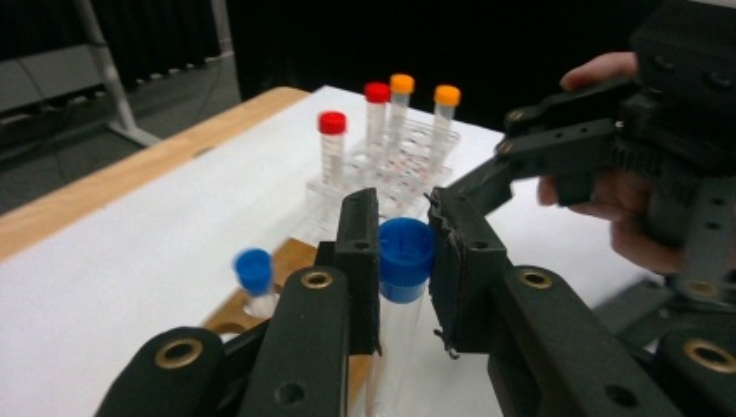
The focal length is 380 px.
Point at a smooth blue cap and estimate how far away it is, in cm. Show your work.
Location: (405, 233)
Opposite edges: (406, 218), (406, 301)
Span in the image = 301 − 218 = 83 px
True span ≈ 2.1 cm
Distance = focal length × true span / span in the image = 380 × 2.1 / 83 = 9.6 cm
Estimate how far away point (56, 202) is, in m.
0.404
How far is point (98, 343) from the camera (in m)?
0.261
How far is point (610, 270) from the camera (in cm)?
34.2
